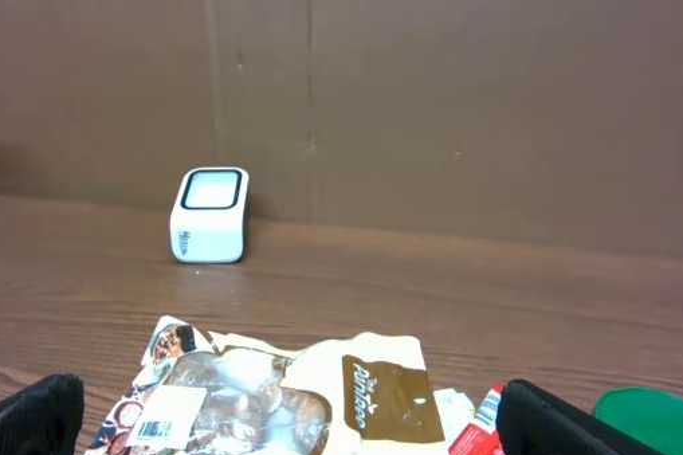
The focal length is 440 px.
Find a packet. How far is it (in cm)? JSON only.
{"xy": [239, 411], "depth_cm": 29.3}
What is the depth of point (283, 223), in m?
0.658
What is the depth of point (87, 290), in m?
0.494
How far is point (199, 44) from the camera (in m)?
0.599
